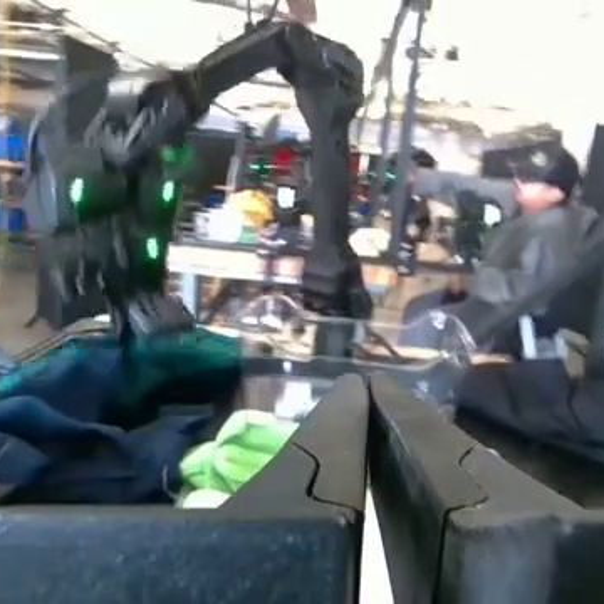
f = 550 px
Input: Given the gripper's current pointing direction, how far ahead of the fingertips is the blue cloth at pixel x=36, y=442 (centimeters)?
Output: 23.6 centimeters from the fingertips.
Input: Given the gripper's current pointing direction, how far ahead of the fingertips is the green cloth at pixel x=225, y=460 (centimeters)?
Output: 25.4 centimeters from the fingertips.
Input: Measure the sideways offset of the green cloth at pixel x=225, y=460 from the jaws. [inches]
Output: About 3.3 inches left, I think.
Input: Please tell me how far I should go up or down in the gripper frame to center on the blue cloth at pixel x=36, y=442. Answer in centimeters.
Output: It's 17.0 centimeters down.
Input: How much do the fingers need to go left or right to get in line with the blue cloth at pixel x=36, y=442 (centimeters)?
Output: It comes to 21.7 centimeters left.
